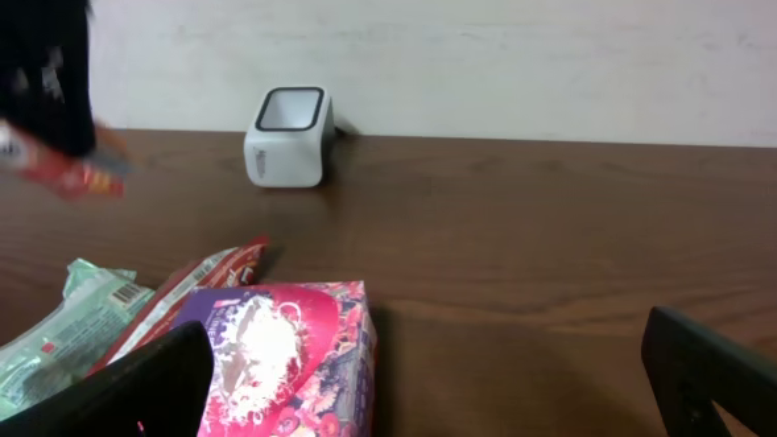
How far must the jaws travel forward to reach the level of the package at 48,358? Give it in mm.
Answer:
118
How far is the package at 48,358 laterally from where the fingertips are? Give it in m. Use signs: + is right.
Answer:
-0.223
